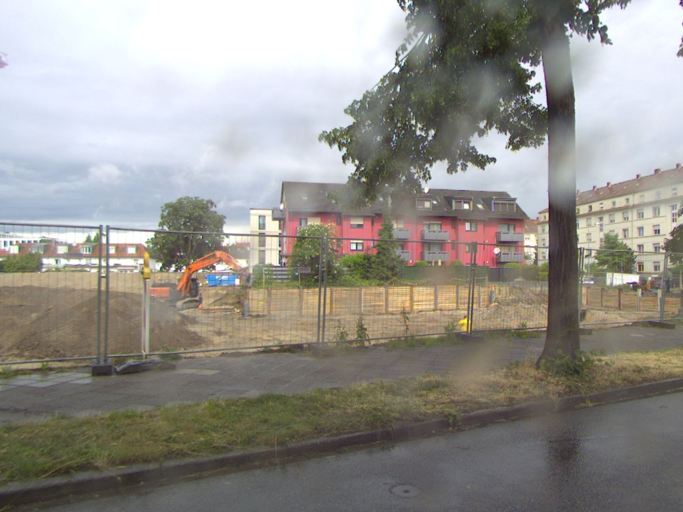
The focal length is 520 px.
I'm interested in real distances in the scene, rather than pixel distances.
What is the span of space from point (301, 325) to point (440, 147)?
28.5 m

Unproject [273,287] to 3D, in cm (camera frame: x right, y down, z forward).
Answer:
(-585, 255, 4535)

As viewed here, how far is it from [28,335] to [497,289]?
46492mm

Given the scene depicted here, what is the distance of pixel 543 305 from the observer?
7473mm

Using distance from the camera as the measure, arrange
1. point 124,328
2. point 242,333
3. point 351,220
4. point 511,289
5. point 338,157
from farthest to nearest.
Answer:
point 351,220
point 511,289
point 242,333
point 124,328
point 338,157

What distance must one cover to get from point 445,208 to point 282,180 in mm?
22494

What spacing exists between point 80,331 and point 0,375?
19.0ft

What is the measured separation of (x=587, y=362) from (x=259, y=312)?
124 feet

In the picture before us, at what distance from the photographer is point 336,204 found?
8.13 metres

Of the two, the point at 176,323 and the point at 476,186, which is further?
the point at 476,186

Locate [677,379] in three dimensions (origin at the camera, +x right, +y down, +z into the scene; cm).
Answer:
(499, 176, 751)

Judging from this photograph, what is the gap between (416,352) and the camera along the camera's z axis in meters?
8.80

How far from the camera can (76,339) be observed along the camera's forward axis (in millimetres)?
26018

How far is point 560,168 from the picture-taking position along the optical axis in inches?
290

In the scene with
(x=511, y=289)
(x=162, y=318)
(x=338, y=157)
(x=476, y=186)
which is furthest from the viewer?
(x=476, y=186)

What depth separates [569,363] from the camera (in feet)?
22.9

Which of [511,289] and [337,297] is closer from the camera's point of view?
[337,297]

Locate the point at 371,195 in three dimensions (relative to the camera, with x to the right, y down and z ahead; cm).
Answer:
(52, -97, 874)

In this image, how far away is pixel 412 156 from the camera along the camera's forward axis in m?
7.30

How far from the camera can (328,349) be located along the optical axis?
8889 mm

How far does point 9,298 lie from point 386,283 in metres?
31.2

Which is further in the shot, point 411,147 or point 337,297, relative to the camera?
point 337,297

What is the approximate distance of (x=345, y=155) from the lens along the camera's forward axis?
8.22 m
